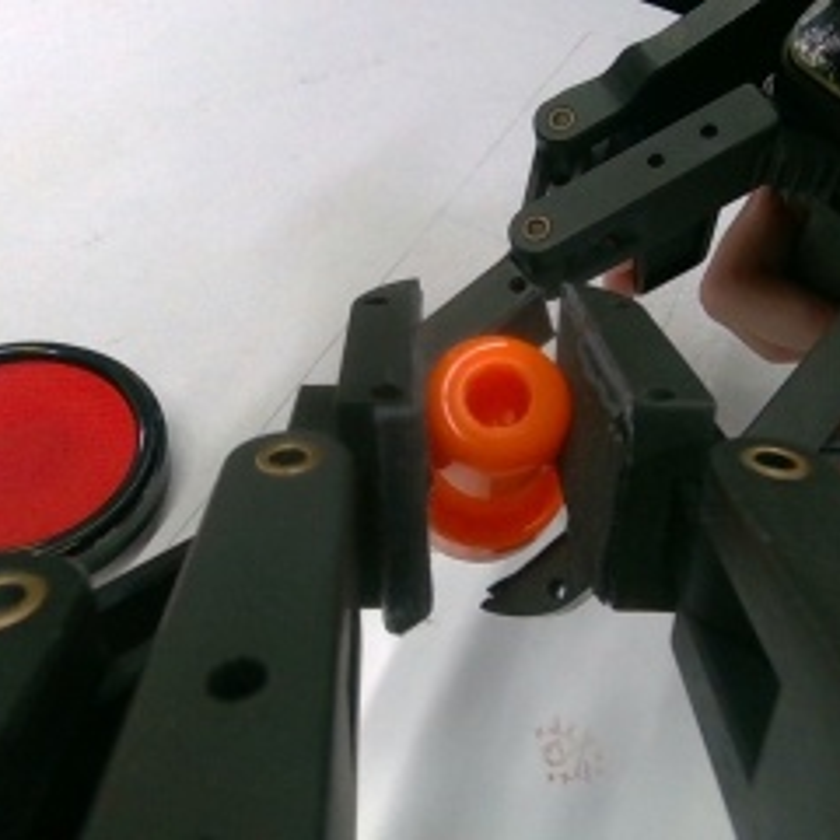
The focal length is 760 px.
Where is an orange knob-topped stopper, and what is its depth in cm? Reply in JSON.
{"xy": [495, 386], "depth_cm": 10.4}
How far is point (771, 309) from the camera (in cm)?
16.9
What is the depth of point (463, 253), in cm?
27.1
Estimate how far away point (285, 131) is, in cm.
29.7
